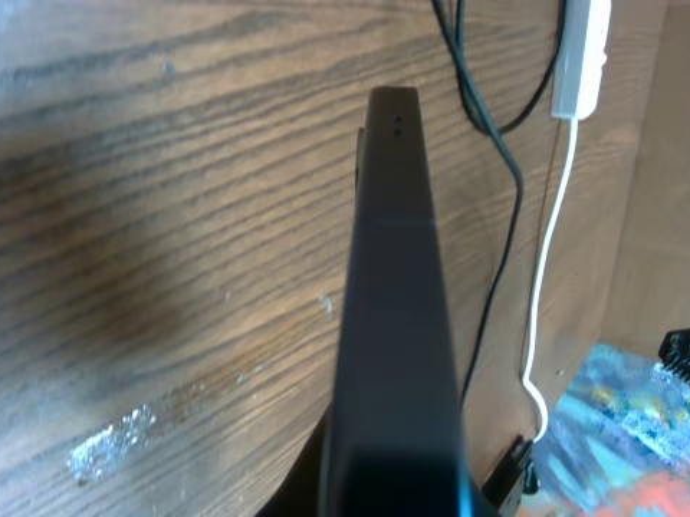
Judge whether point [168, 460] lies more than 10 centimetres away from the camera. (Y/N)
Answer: Y
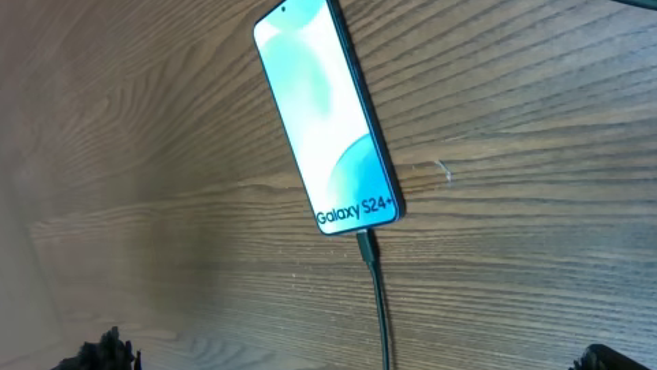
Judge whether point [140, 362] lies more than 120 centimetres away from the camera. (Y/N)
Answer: N
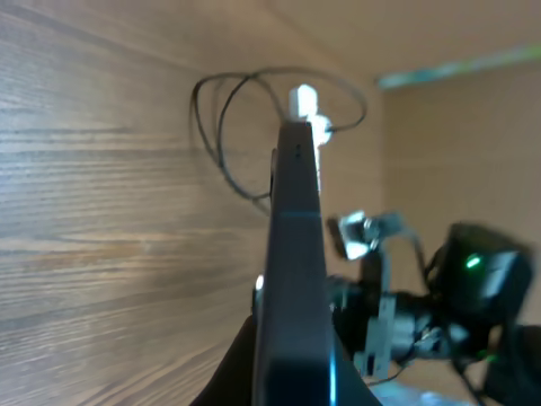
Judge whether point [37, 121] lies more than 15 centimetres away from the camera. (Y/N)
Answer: Y
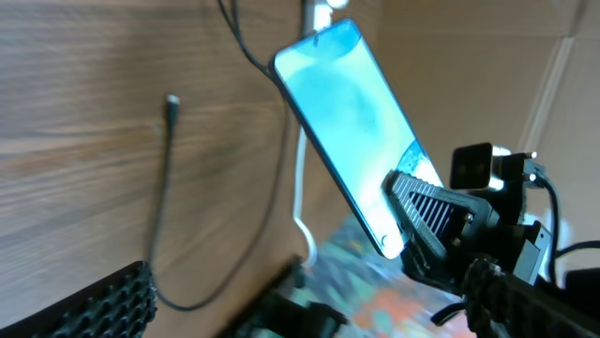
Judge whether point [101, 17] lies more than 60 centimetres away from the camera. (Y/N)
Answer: N
